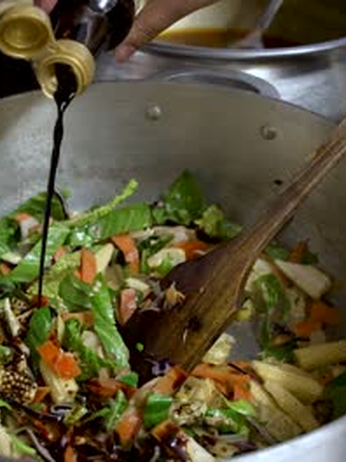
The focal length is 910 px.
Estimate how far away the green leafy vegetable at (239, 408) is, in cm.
79.9
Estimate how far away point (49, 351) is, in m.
0.835
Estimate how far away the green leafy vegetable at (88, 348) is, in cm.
83.9
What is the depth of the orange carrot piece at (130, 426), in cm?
72.3
